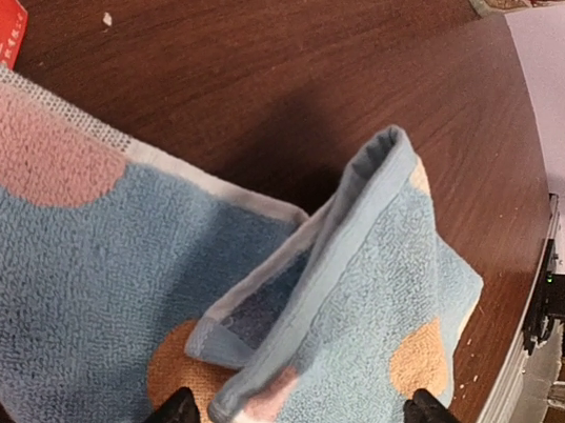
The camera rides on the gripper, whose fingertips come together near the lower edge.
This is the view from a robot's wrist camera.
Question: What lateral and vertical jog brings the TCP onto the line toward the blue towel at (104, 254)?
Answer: 5.4 cm to the left; 4.4 cm up

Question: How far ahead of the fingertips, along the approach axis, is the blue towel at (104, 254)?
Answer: 1.1 cm

